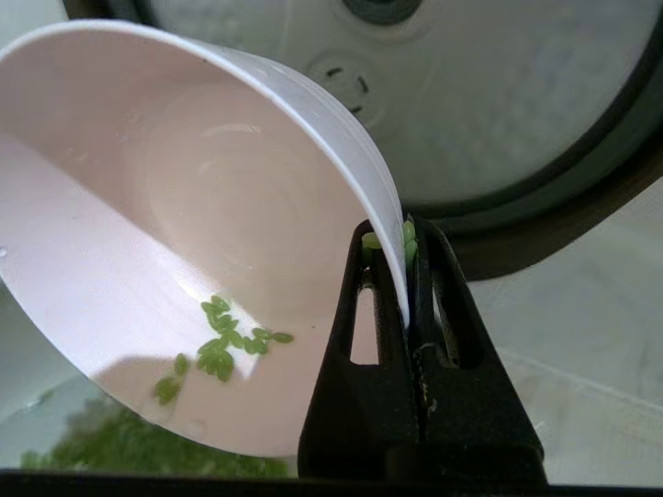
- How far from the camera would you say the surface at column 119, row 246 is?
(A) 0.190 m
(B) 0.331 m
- A
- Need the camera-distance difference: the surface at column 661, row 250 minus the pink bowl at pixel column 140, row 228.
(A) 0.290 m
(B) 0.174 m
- B
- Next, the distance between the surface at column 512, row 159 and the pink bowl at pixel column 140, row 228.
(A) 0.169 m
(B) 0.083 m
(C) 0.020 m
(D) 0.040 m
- A
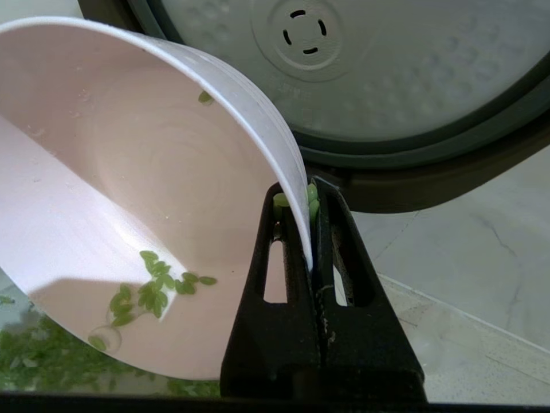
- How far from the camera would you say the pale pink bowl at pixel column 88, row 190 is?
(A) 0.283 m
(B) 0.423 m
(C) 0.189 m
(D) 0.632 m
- C
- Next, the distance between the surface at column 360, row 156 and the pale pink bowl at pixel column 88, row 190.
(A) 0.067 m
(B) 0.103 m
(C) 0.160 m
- C
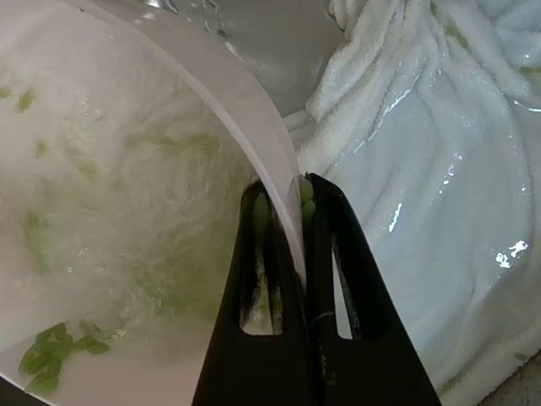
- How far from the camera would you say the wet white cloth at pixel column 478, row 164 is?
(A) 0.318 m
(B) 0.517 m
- A
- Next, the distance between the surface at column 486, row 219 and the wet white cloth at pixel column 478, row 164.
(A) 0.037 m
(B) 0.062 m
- A
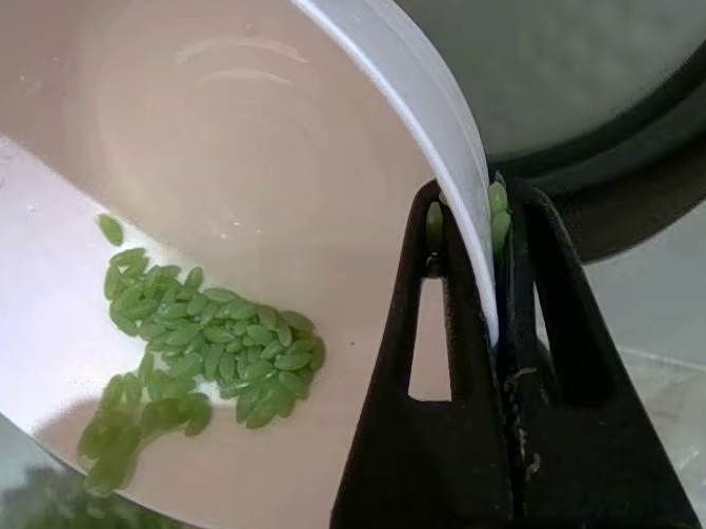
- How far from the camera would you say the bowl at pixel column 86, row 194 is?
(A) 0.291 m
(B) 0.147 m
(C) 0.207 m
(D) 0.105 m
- C
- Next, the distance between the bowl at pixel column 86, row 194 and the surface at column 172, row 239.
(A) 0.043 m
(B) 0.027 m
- B
